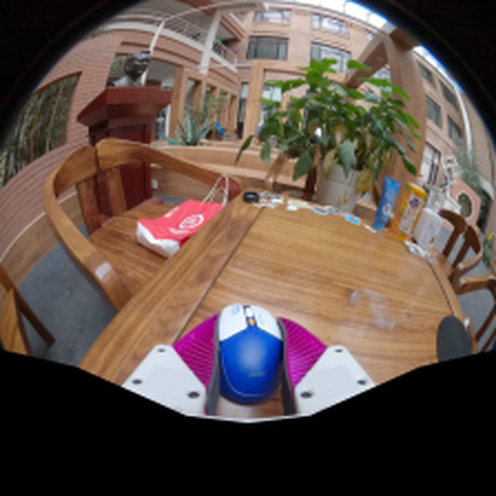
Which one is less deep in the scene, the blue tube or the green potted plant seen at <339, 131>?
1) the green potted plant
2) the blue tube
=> 2
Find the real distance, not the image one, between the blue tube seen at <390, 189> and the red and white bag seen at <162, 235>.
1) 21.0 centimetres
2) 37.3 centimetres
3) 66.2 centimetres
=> 3
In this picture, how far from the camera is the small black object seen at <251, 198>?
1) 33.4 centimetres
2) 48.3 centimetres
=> 2
